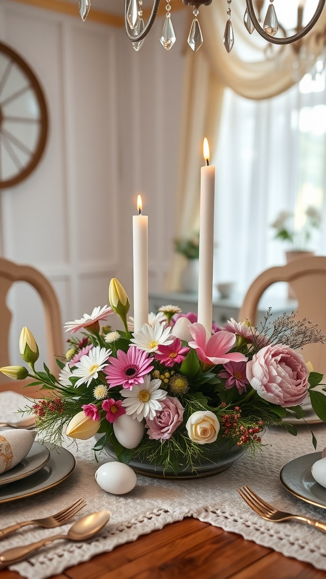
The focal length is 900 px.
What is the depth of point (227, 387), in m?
1.253
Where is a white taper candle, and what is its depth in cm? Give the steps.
Location: (140, 268)
Edge pixels: (139, 195), (139, 329)
Span in the image = 329 - 195 = 134 px
Real span ≈ 19.7 cm
Distance from the camera = focal length × real span / span in the image = 900 × 19.7 / 134 = 132.3 cm
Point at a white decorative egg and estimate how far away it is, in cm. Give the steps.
Location: (116, 478)
Edge pixels: (95, 473), (136, 482)
Span in the image = √((136 - 95)² + (482 - 473)²) = 42 px
Real span ≈ 5.7 cm
Distance from the camera = focal length × real span / span in the image = 900 × 5.7 / 42 = 122.1 cm
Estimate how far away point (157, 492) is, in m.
1.244
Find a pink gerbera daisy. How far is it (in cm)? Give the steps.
Location: (128, 368)
Edge pixels: (107, 379), (152, 358)
Span in the image = √((152 - 107)² + (379 - 358)²) = 50 px
Real span ≈ 6.8 cm
Distance from the camera = focal length × real span / span in the image = 900 × 6.8 / 50 = 122.4 cm
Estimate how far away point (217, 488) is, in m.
1.257
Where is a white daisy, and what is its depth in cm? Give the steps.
Location: (89, 319)
Edge pixels: (65, 330), (111, 309)
Span in the image = √((111 - 65)² + (330 - 309)²) = 51 px
Real span ≈ 7.6 cm
Distance from the camera = focal length × real span / span in the image = 900 × 7.6 / 51 = 134.1 cm
